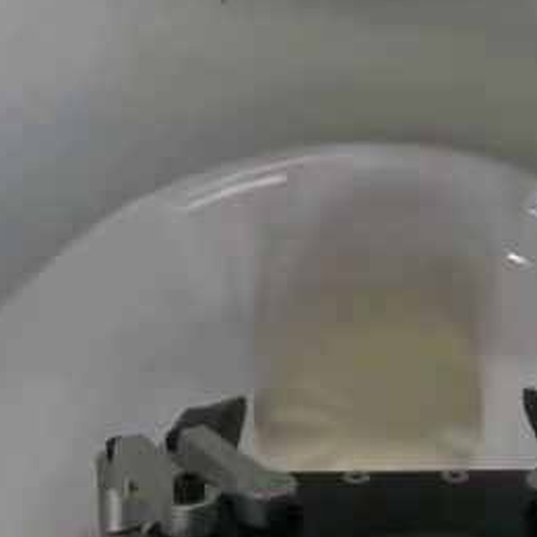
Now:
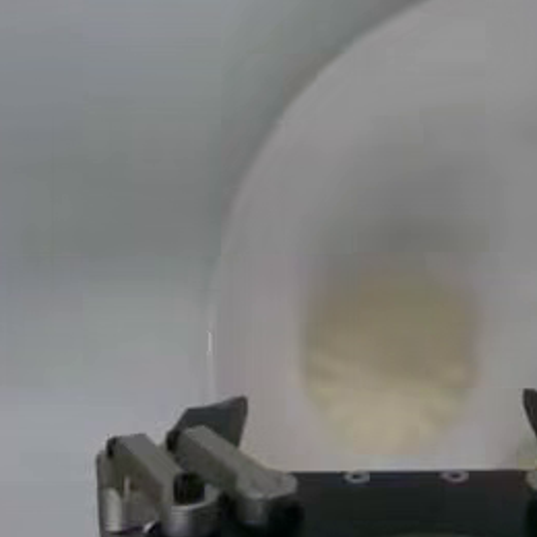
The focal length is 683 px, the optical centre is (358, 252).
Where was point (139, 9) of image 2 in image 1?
out of view
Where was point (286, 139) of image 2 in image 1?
out of view
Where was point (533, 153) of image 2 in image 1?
[330, 361]
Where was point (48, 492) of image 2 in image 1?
out of view
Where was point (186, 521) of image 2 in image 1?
on the gripper
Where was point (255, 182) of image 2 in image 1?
out of view
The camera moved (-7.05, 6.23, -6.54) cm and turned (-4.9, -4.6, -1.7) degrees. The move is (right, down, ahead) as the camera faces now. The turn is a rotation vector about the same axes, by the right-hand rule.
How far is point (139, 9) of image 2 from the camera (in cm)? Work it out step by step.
In image 1: out of view, so can't triangulate
Depth by eye ≈ 29.9 cm
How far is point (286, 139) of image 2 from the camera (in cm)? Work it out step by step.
In image 1: out of view, so can't triangulate
Depth by eye ≈ 28.4 cm
